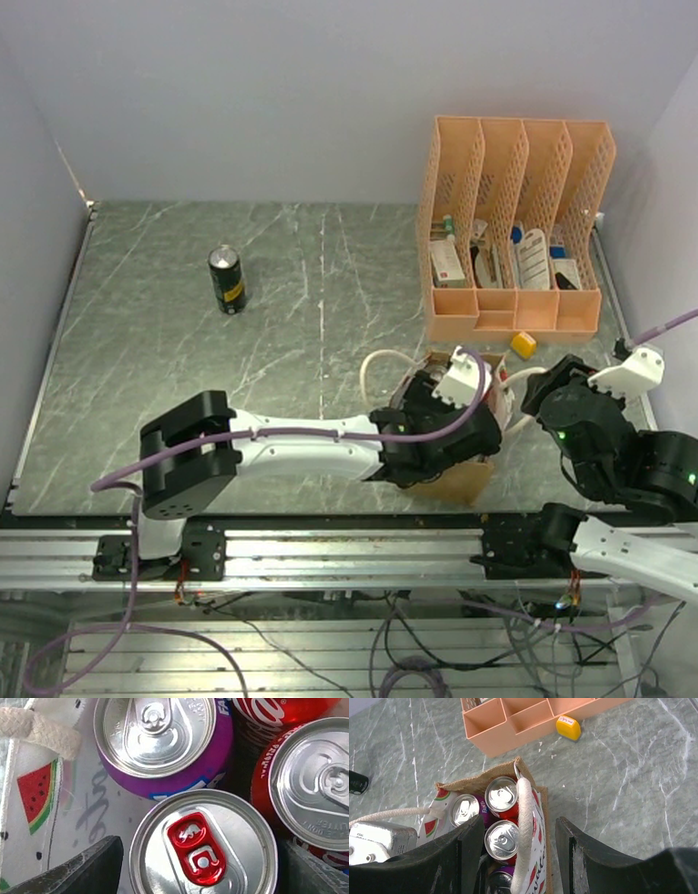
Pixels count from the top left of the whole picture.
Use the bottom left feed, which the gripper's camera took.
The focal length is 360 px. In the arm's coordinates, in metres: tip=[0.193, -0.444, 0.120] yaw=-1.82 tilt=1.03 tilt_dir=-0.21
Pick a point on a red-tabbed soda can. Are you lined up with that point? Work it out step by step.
Red-tabbed soda can: at (203, 882)
Spot straight below the gripper: (204, 848)
Error right in the picture ≈ 0.002 m
Error up in the picture ≈ -0.012 m
Picture right, in the arm's axes = (cos(yaw), sin(yaw)) = (cos(-1.82), sin(-1.82)) = (-0.247, -0.969)
Picture up, in the arm's axes = (-sin(yaw), cos(yaw)) = (0.969, -0.247)
Move = error right × picture right + error up × picture up = 0.002 × (-0.247, -0.969) + (-0.012) × (0.969, -0.247) = (-0.012, 0.001) m
Target = tip + move = (0.193, -0.444) + (-0.012, 0.001) = (0.181, -0.443) m
Length of the move = √((-0.012)² + 0.001²) = 0.012 m
Lined up (within 0.02 m)? 0.012 < 0.02, so yes
